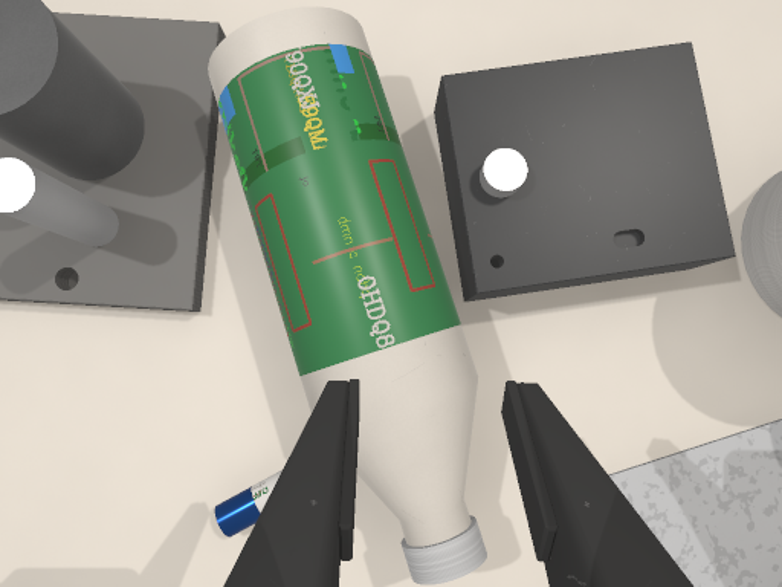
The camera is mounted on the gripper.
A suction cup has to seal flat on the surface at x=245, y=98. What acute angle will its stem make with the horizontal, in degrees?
Roughly 54 deg.
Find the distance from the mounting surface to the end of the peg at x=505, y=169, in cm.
Roughly 1.0 centimetres.
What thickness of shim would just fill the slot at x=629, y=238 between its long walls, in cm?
Roughly 0.7 centimetres.
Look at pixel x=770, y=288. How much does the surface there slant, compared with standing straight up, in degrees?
Roughly 0 deg.
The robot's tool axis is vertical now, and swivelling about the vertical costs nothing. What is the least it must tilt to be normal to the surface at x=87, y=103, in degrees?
Roughly 90 deg.
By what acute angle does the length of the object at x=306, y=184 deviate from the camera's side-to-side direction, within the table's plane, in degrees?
Roughly 72 deg.
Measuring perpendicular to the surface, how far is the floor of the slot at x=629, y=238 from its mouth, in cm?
Roughly 0.4 centimetres.
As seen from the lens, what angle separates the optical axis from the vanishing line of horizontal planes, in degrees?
Roughly 84 deg.
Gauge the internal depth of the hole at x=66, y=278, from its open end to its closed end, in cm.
Roughly 1.1 centimetres.
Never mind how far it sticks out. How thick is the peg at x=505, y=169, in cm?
Roughly 1.7 centimetres.
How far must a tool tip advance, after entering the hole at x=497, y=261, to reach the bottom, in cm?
Roughly 1.0 centimetres.
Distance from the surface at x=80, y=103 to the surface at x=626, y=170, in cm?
Roughly 20.6 centimetres.
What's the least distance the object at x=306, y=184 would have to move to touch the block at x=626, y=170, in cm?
Roughly 0.9 centimetres.
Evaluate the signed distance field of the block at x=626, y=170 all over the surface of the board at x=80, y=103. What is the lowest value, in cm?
Roughly 9.9 centimetres.
